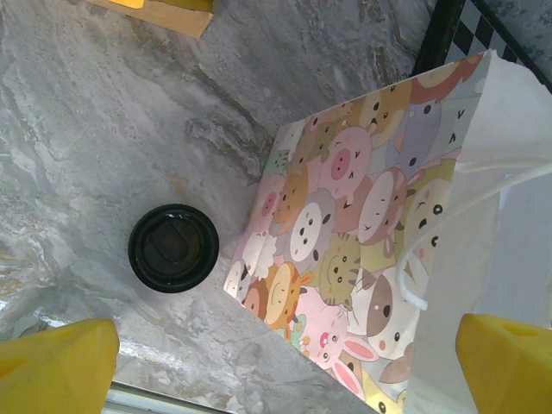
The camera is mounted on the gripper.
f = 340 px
- What's the camera's distance to the bag at [338, 258]?
- 9.5 inches
- Can I get the width of the black lid at [173, 241]?
- 3.5 inches
- How far from the black lid at [173, 241] is the bag at [338, 258]?
- 7.7 inches
